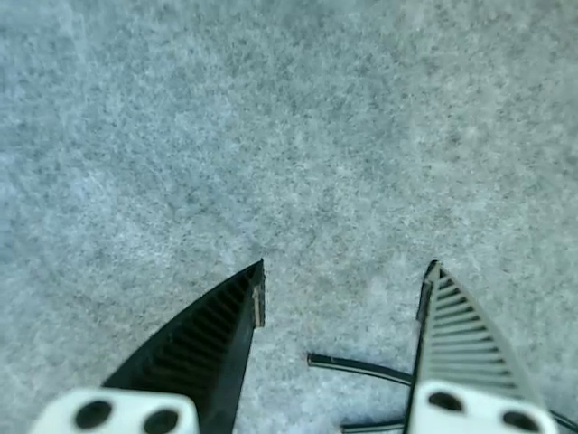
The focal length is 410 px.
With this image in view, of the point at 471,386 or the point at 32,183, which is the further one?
the point at 32,183

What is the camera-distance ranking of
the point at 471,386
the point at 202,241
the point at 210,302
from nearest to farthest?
the point at 471,386 < the point at 210,302 < the point at 202,241

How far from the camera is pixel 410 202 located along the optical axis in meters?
0.143

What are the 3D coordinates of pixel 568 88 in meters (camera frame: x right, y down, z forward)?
(0.100, -0.046, 0.147)

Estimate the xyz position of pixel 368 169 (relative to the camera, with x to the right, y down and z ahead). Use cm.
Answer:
(2.7, -1.6, 13.8)

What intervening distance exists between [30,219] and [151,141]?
0.042 metres

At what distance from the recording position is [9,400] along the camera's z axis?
0.130m

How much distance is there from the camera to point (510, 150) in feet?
0.481

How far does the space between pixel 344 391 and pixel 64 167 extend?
0.121 meters

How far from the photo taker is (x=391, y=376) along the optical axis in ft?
0.504

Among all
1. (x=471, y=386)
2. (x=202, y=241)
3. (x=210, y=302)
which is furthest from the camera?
(x=202, y=241)

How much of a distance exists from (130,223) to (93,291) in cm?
2.5

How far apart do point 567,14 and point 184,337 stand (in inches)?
6.47

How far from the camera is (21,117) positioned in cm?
11.7

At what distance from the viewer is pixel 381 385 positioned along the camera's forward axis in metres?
0.154

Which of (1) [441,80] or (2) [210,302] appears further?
(1) [441,80]

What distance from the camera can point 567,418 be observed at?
17.1 cm

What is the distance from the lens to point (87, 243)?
126 mm

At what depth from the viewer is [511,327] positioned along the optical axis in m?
0.159

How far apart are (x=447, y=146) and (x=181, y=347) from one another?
108mm

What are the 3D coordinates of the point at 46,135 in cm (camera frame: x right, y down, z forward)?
(-7.1, -2.4, 11.9)

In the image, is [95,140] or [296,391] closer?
[95,140]

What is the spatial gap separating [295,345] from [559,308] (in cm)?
10.6
